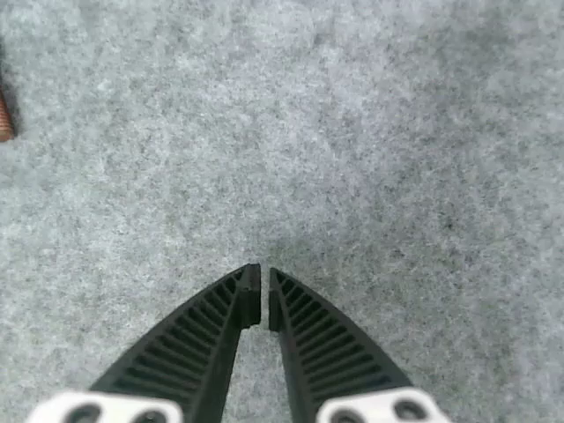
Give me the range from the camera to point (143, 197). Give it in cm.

Approx. 14.4 centimeters.

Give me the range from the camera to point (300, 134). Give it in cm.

Approx. 14.4 centimeters.

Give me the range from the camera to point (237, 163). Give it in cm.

Approx. 14.4 centimeters.

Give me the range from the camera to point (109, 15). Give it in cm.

Approx. 15.2 centimeters.

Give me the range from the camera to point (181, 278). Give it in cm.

Approx. 14.0 centimeters.

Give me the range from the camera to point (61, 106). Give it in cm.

Approx. 14.9 centimeters.

